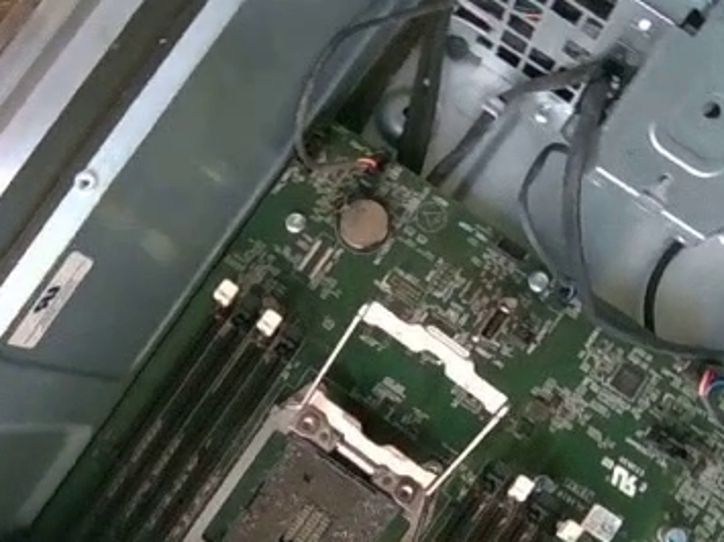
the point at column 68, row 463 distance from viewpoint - 0.314 metres
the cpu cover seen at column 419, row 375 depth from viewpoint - 0.322 metres
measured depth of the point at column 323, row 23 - 0.285 metres
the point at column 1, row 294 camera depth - 0.178 metres
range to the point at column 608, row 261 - 0.343 metres
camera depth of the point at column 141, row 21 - 0.187 metres
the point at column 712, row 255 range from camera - 0.344 metres
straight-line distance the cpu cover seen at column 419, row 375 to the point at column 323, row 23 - 0.136 metres
